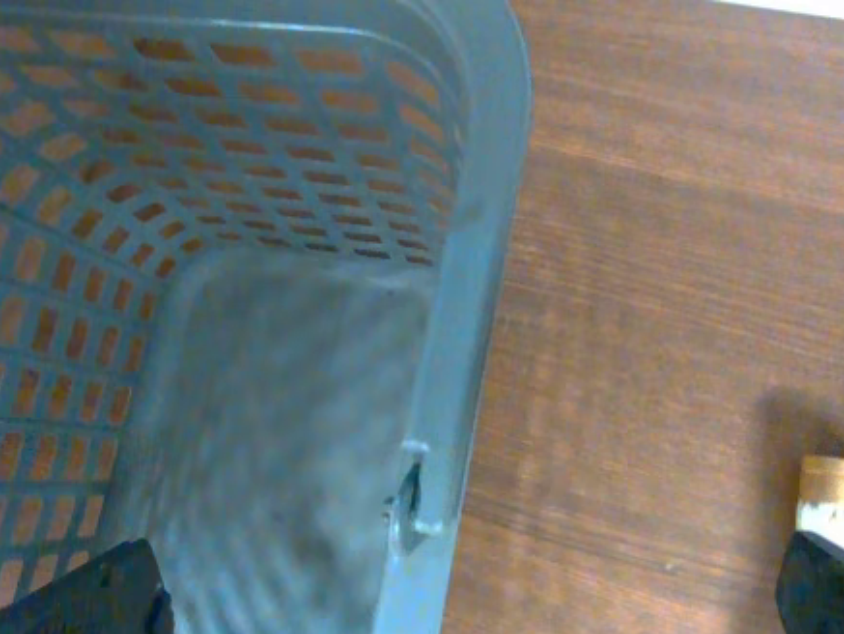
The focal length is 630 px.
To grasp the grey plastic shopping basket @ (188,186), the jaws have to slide left.
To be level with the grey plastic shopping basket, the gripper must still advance 289 millimeters.
